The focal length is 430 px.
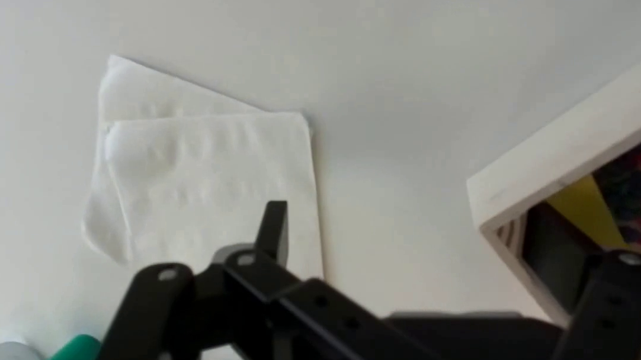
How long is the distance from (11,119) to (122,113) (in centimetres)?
8.0

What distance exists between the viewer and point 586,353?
7.5 centimetres

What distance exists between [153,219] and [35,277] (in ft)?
0.363

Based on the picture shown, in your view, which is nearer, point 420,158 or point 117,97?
point 420,158

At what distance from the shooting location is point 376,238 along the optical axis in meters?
0.228

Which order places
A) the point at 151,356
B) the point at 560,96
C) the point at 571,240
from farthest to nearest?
the point at 560,96
the point at 571,240
the point at 151,356

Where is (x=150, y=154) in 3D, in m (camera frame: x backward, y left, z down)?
(-0.245, 0.096, -0.014)

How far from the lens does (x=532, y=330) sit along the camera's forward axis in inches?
3.65

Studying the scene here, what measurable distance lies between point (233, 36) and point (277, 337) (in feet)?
0.543

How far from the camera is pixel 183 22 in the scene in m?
0.222

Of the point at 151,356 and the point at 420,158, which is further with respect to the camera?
the point at 420,158

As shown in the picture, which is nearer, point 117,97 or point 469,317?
point 469,317

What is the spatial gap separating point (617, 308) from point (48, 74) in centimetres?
28.5

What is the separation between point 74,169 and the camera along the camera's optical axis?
0.863 ft

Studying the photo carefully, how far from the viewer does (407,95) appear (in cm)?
20.5

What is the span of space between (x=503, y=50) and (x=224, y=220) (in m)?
0.165

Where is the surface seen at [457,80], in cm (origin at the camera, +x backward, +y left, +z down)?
(-19.8, -6.3, -4.5)

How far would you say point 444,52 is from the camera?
0.645 feet

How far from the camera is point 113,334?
8.8 cm

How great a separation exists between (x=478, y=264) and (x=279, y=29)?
0.153m

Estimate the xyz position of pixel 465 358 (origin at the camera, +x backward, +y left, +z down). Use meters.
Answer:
(-0.084, -0.028, 0.035)

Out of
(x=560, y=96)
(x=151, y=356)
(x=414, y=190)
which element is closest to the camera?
(x=151, y=356)

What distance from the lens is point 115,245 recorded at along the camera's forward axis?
26.9cm
